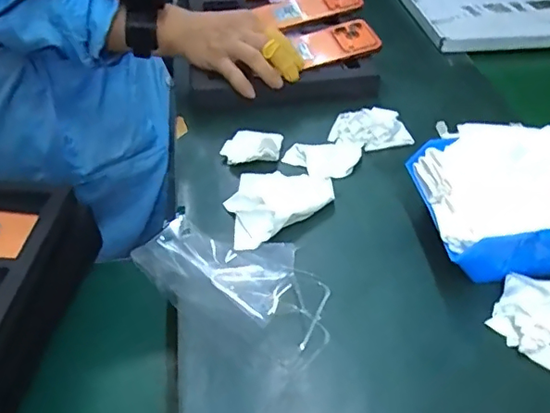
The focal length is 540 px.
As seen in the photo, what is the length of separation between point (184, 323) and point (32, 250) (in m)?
0.244

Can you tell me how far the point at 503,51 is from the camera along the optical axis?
0.714 meters

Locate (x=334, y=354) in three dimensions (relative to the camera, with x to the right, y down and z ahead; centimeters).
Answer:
(4.5, 11.0, 40.0)

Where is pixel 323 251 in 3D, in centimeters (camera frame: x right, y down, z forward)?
(4.3, 4.0, 47.2)

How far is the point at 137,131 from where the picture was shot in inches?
32.09

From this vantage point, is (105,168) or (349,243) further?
(105,168)

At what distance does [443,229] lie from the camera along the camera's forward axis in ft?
1.382

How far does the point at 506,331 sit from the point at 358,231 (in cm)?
15.0

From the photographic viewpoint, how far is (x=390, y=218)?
0.507 m

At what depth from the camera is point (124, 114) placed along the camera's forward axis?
808 mm

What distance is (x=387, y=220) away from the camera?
504mm

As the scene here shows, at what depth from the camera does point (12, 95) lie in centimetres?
73.3

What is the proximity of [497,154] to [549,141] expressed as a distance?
46 mm

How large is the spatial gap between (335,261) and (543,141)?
0.205 meters

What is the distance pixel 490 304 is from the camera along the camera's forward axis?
1.393 ft

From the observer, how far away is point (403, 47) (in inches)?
25.93

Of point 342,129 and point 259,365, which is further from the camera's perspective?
point 342,129

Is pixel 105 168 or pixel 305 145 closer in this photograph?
pixel 305 145

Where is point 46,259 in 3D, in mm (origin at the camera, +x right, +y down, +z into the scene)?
(-256, 60, 600)

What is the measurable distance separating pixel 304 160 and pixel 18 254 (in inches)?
12.63

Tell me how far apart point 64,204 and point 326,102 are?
1.078 ft

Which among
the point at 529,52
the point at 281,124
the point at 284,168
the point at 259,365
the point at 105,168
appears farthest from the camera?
the point at 105,168

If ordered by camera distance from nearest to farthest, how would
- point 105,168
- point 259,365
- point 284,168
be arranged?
1. point 259,365
2. point 284,168
3. point 105,168
